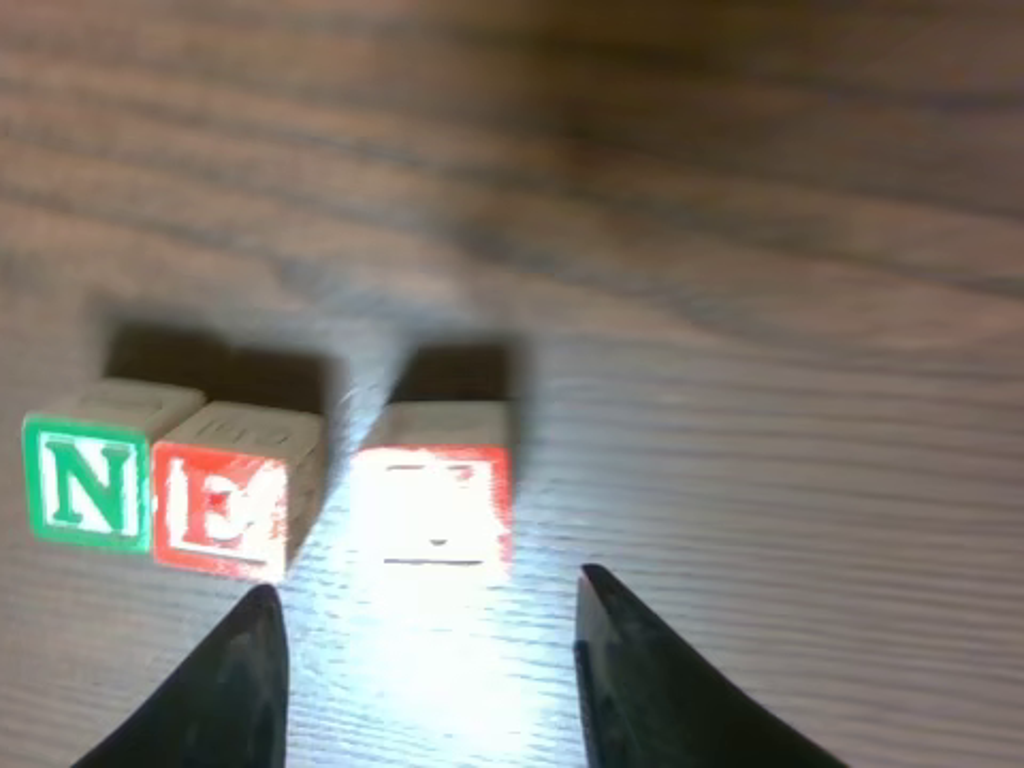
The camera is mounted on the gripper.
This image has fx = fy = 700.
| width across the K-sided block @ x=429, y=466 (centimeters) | 3 |
